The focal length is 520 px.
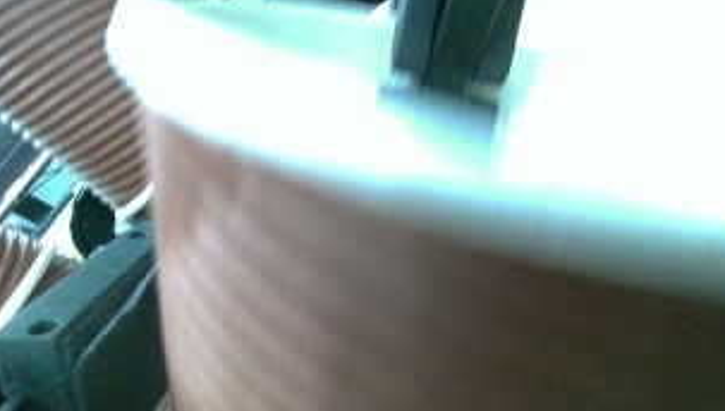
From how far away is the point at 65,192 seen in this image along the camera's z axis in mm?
1829

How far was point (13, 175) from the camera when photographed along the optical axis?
5.655 feet

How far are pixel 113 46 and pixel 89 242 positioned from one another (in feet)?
3.18

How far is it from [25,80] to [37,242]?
0.05 metres

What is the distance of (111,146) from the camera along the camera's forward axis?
16.8 centimetres

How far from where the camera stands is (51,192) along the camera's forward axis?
1.81 m

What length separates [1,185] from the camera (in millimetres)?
1704

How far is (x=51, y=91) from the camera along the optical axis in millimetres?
162

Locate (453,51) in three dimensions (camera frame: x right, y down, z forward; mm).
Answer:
(13, -22, 74)

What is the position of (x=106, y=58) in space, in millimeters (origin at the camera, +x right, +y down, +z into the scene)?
(-77, -45, 160)

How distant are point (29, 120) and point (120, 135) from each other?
0.103 feet

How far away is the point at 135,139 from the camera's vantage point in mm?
166

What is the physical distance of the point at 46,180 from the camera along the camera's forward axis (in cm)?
181.3

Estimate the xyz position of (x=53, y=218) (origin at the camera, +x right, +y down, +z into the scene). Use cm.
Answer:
(-94.6, 4.0, 163.2)

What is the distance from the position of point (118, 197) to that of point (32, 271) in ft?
0.11

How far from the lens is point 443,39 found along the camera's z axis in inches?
2.88
